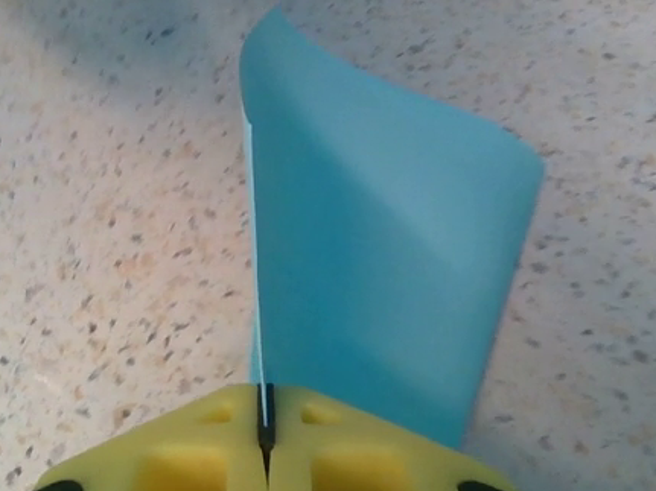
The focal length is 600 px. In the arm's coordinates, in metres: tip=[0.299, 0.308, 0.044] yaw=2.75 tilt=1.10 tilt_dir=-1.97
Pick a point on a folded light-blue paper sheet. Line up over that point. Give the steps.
Folded light-blue paper sheet: at (378, 237)
Going straight down, the gripper lands at: (265, 475)
Error right in the image ≈ 0.031 m
Error up in the image ≈ 0.057 m
Image right, in the arm's axes = (cos(yaw), sin(yaw)) = (cos(2.75), sin(2.75)) = (-0.924, 0.382)
Image up, in the arm's axes = (-sin(yaw), cos(yaw)) = (-0.382, -0.924)
Move = error right × image right + error up × image up = 0.031 × (-0.924, 0.382) + 0.057 × (-0.382, -0.924) = (-0.050, -0.041) m
New position = tip + move = (0.299, 0.308) + (-0.050, -0.041) = (0.249, 0.267) m
Distance to move = √((-0.050)² + (-0.041)²) = 0.065 m
Lined up already (within 0.02 m)? 0.065 ≥ 0.02, so no
